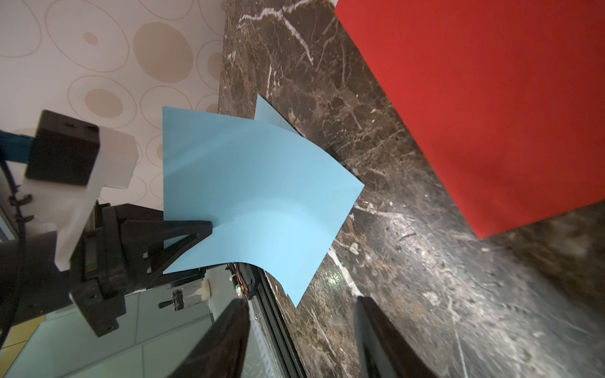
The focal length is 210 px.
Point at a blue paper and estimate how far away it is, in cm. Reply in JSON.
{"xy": [249, 177], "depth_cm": 21.5}
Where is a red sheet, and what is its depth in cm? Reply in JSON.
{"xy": [490, 72], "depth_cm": 10.1}
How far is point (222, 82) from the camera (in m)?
0.440
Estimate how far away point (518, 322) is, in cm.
10.0
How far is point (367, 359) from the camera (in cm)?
8.1
